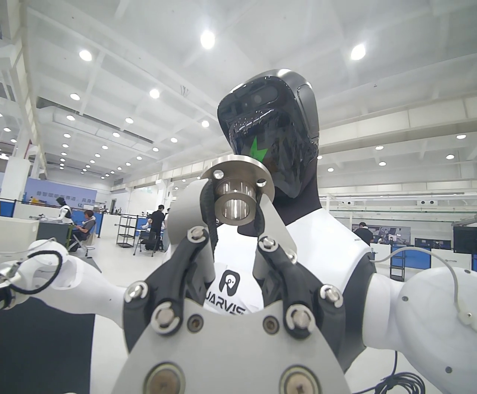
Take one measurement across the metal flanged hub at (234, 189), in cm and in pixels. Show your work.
Actual size ≈ 4.5 cm
Edge pixels: (215, 197), (271, 176)
Apparent size = √((271 - 215)² + (197 - 176)²) = 60 px
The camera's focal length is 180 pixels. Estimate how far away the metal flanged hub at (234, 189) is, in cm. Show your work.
Distance from the camera = focal length · actual size / apparent size = 180 · 4.5 / 60 = 13.5 cm
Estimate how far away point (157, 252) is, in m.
5.155
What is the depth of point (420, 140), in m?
5.367
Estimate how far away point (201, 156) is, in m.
7.686
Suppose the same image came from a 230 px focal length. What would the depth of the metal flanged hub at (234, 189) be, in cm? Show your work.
Distance from the camera = focal length · actual size / apparent size = 230 · 4.5 / 60 = 17.2 cm
